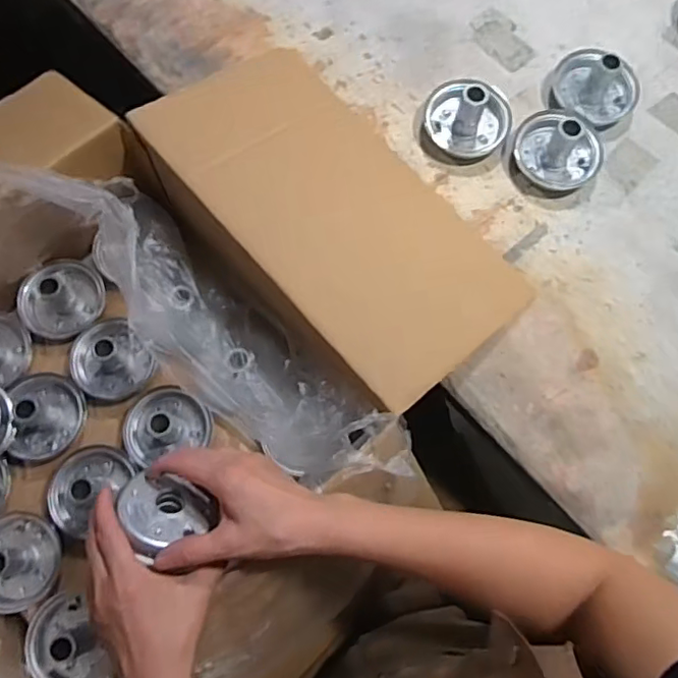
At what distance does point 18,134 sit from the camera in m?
0.647

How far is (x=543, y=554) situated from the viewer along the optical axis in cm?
42.7

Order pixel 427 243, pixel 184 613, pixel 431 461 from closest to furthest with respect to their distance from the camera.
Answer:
pixel 184 613 → pixel 427 243 → pixel 431 461

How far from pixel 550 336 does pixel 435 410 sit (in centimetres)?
16.2

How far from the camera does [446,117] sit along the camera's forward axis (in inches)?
25.72

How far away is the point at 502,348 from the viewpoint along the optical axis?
588 millimetres

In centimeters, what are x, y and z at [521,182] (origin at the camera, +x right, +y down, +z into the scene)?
(20.0, -17.1, 64.2)

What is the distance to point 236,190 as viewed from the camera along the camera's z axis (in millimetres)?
594

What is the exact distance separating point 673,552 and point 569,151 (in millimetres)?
415

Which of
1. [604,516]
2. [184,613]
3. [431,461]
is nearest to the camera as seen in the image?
[184,613]

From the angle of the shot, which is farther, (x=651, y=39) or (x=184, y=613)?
(x=651, y=39)

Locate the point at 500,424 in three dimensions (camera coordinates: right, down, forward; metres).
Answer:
(0.157, 0.083, 0.570)

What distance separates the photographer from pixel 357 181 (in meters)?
0.639

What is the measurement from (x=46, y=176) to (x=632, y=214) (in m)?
0.607

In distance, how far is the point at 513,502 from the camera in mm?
671

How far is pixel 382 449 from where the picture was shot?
51.1cm

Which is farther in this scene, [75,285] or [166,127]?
[75,285]

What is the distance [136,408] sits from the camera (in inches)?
25.33

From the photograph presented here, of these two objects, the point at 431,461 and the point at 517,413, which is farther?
the point at 431,461

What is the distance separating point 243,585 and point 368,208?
390 millimetres

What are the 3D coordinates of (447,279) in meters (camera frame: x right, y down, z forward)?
(0.112, -0.061, 0.605)

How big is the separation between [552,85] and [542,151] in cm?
9.1

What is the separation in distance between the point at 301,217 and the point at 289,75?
18.2 centimetres
